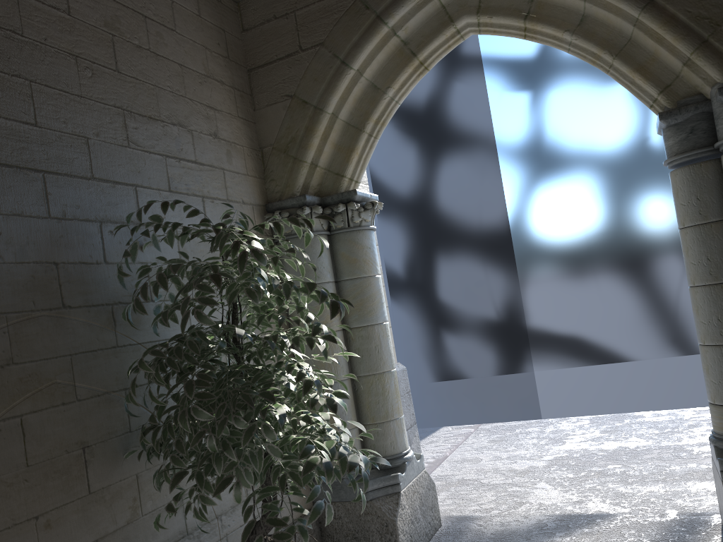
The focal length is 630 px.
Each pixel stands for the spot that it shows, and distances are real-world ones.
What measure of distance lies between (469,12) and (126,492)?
2314 millimetres

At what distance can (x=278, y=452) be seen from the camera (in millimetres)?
1696

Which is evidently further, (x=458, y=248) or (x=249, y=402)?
(x=458, y=248)

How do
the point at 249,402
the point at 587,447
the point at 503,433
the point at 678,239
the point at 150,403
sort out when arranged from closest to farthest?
the point at 249,402
the point at 150,403
the point at 678,239
the point at 587,447
the point at 503,433

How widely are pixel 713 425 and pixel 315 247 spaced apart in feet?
5.95

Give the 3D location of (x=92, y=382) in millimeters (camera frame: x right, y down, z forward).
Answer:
(-808, 246, 1876)

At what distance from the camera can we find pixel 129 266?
6.47ft

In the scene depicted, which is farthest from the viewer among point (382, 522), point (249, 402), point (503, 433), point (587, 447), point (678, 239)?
point (503, 433)

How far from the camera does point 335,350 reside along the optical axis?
2892mm

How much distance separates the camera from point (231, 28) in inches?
114

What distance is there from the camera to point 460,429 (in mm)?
5538

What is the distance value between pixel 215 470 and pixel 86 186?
99 cm

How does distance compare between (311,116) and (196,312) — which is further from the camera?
(311,116)

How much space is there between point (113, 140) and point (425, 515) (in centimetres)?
219

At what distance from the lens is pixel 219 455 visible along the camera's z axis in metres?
1.64

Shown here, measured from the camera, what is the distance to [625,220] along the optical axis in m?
4.05

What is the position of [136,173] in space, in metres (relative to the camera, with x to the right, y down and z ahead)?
(-0.79, -0.44, 2.18)

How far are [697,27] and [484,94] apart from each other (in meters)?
2.24

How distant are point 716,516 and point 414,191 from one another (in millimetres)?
2807

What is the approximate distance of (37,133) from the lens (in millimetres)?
1836

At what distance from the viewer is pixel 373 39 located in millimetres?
2717

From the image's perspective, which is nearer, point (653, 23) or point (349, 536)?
point (653, 23)

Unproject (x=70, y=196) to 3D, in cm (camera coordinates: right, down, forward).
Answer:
(-89, -32, 191)
